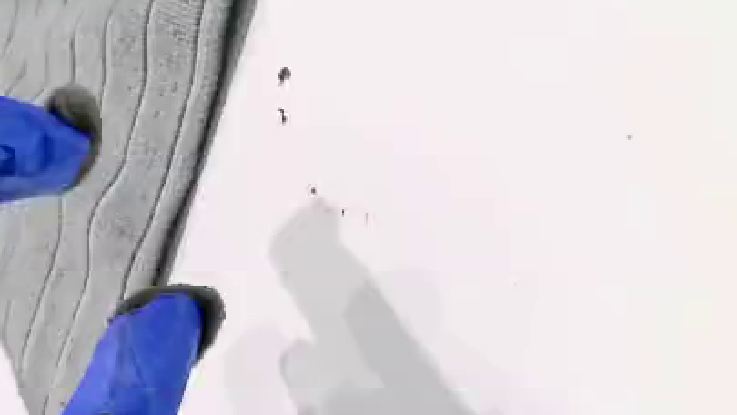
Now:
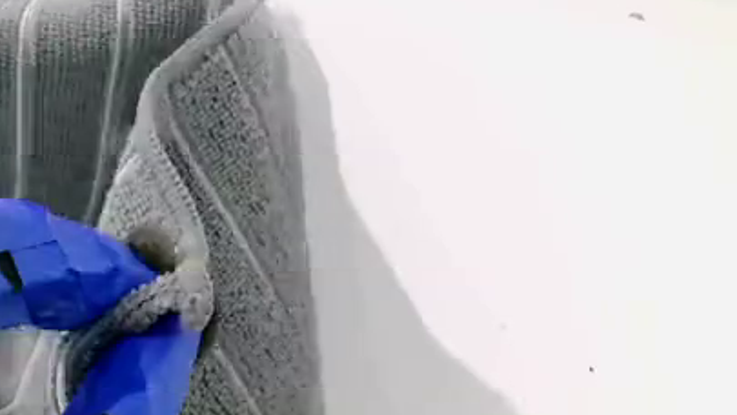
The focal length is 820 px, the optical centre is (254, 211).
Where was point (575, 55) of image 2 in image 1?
out of view
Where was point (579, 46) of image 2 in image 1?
out of view
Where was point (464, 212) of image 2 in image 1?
out of view
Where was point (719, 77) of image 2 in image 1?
out of view
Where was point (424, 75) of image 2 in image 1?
out of view
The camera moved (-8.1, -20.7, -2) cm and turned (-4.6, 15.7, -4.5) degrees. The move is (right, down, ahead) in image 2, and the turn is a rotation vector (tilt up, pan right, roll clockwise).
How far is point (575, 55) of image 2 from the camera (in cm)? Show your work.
Match in image 1: out of view, so can't triangulate
Depth by eye ≈ 19.3 cm
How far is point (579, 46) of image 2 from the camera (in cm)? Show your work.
Match in image 1: out of view, so can't triangulate
Depth by eye ≈ 19.3 cm
